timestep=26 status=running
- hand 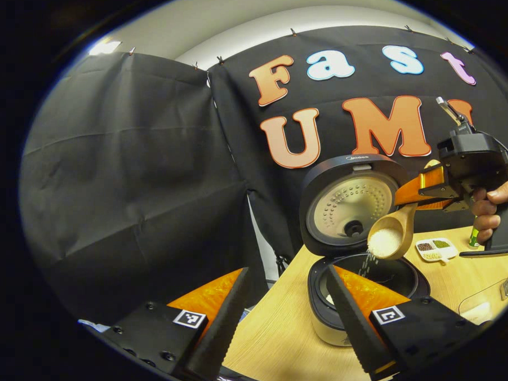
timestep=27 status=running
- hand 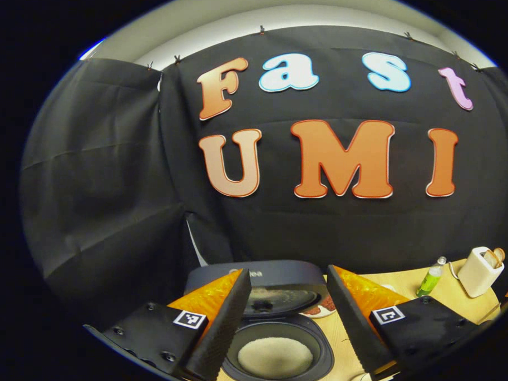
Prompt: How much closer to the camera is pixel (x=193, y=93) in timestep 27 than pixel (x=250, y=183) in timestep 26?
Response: 31.6 cm.

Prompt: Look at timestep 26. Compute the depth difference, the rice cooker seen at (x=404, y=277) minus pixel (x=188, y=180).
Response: -53.8 cm.

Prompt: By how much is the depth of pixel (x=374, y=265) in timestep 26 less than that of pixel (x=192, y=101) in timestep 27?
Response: 45.3 cm.

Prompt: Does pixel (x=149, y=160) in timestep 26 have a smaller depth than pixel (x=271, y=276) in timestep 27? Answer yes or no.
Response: No.

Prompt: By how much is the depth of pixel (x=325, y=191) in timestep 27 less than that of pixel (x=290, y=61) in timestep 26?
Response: 11.0 cm.

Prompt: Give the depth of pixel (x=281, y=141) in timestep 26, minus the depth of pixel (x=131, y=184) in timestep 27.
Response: 21.1 cm.

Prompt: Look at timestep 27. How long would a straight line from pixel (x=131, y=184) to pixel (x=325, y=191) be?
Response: 80.4 cm.

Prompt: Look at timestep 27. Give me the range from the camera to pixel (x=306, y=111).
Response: 55.9 cm.

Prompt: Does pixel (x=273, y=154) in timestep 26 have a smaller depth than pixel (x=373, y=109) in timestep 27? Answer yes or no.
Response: No.

